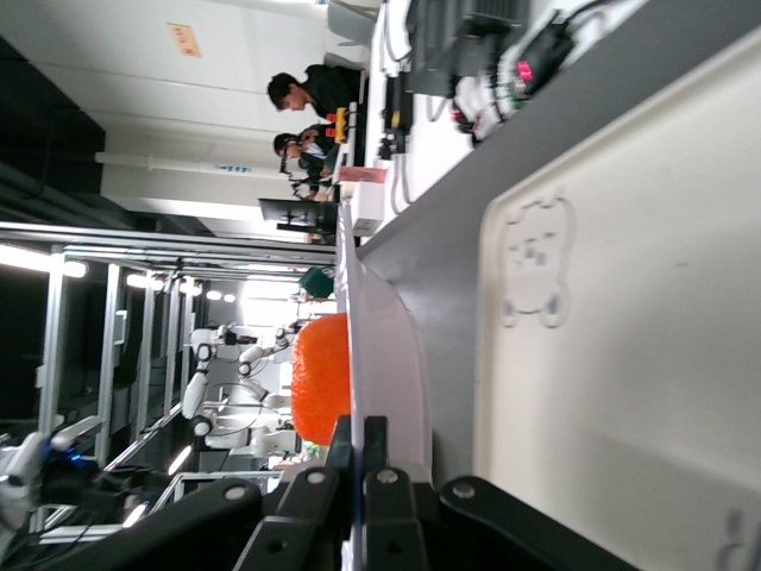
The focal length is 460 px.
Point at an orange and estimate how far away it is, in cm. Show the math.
Pixel: (321, 376)
Endpoints: (321, 317), (321, 445)
Size in pixels = 445 - 317 = 128 px
Actual size ≈ 6.0 cm
Depth = focal length × actual size / size in pixels = 460 × 6.0 / 128 = 21.6 cm
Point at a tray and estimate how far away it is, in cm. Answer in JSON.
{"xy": [620, 309], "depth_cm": 24.9}
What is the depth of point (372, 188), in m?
1.12
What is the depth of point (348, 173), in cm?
113.0
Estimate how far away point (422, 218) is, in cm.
69.6
